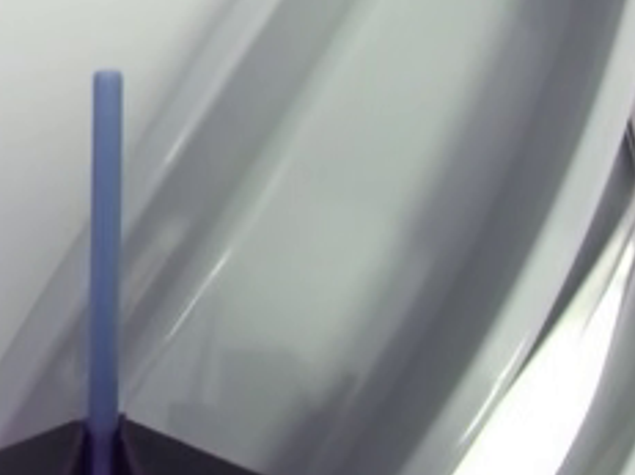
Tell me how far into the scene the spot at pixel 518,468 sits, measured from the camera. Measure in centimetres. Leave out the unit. 16.4
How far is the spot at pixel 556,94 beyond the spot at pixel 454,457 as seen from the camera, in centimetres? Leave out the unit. 5.5
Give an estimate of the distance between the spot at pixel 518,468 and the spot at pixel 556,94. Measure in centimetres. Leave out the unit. 10.5
